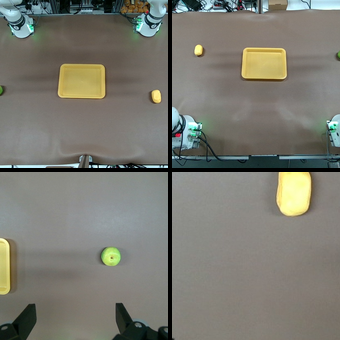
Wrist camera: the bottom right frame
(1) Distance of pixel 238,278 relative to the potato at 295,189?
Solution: Around 0.218 m.
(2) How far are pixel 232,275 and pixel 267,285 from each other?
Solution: Approximately 0.072 m.
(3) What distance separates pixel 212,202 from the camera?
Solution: About 0.611 m.
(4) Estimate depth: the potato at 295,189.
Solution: It's roughly 0.528 m from the lens.
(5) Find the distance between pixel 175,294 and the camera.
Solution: Pixel 175,294 sits about 0.672 m away.
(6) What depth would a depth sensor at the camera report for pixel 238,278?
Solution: About 0.643 m.
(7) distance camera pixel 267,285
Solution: 0.639 m.
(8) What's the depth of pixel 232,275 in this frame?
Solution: It's about 0.644 m away.
